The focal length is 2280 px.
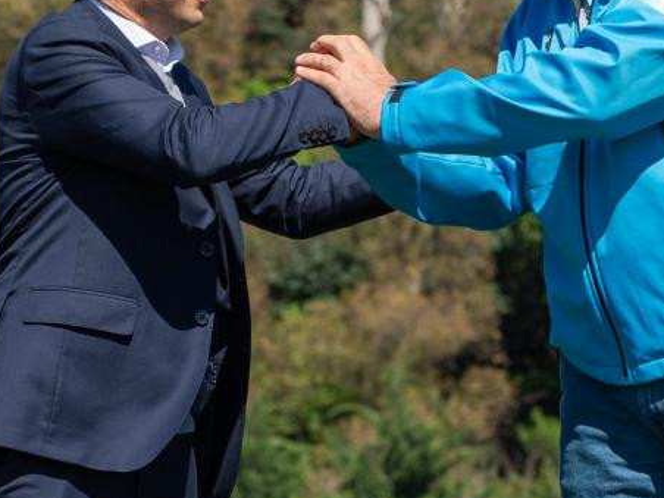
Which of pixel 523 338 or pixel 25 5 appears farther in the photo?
pixel 523 338

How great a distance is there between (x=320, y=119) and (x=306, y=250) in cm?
4191

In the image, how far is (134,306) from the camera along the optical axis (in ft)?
15.1

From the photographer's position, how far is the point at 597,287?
418 centimetres

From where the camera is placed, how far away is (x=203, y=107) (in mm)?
4629

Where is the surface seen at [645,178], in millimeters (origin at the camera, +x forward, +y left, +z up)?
(4123, -570, 128)

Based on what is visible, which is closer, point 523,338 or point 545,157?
point 545,157

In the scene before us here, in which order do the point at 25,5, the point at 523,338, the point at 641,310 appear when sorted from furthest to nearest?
the point at 523,338
the point at 25,5
the point at 641,310

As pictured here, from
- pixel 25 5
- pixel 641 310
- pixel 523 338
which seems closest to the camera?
pixel 641 310

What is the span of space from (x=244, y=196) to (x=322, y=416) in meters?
38.7

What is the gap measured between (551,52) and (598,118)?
16 cm

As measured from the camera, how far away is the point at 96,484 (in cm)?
458

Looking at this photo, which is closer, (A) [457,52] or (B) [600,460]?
(B) [600,460]

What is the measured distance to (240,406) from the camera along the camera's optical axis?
16.2 ft

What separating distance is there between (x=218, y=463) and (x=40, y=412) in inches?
21.3

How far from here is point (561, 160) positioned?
435cm

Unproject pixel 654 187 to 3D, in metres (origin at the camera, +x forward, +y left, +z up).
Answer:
(4.11, -0.58, 0.11)

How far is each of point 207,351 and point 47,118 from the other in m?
0.58

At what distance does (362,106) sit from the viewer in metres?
4.42

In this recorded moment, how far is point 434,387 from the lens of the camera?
4440 cm

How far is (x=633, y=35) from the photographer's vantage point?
13.2 feet

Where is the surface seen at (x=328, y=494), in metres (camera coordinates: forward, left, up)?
(36.80, 0.06, -3.95)

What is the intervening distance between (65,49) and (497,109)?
1.04 meters
